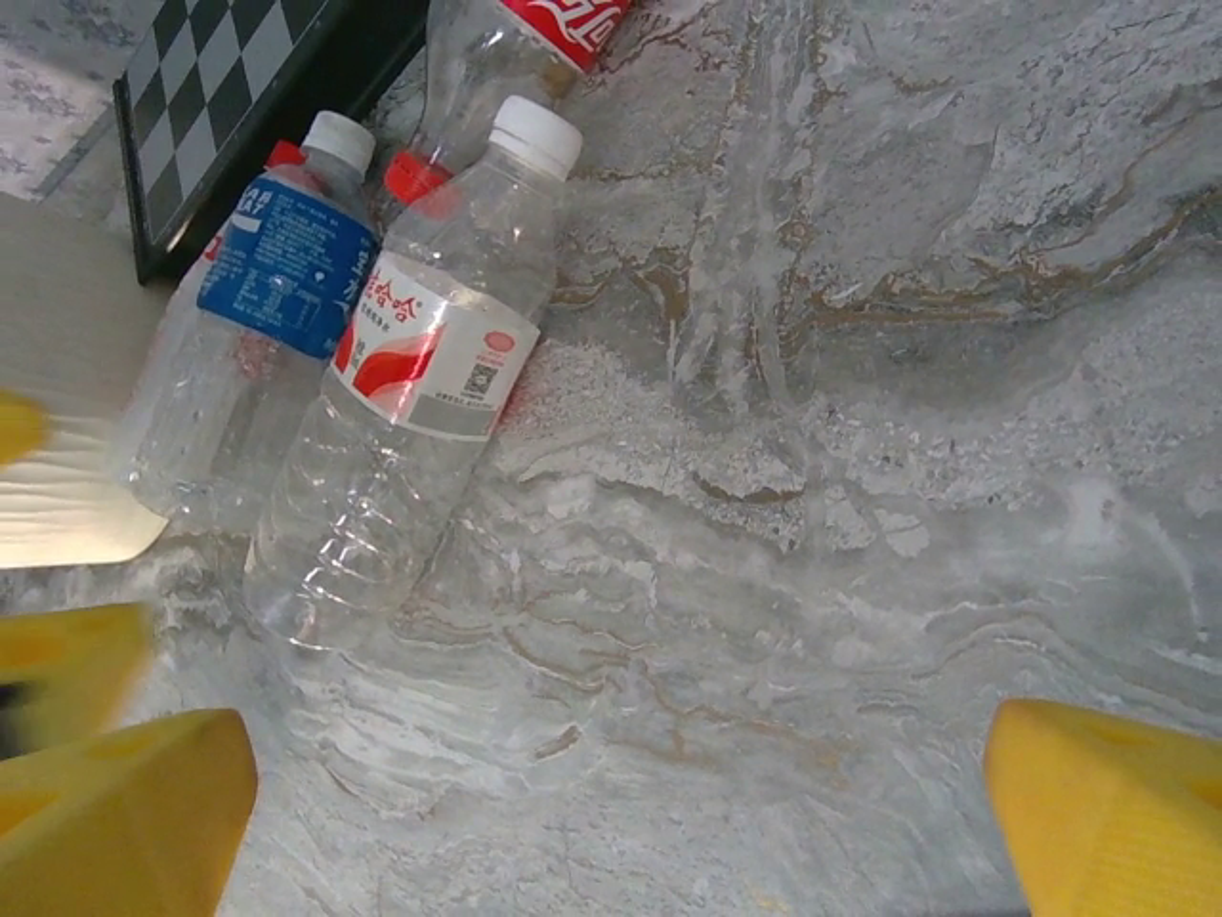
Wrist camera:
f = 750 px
Input: How much jaw opening does the white-capped bottle seen at [443, 333] require?
Output: Roughly 6 centimetres.
Input: Distance, the black-and-white checkerboard seen at [210, 56] to the red-capped bottle seen at [493, 48]?
Output: Straight line: 26 centimetres.
Input: Say the depth of the blue-labelled bottle seen at [235, 390].
Output: 38 centimetres, roughly.
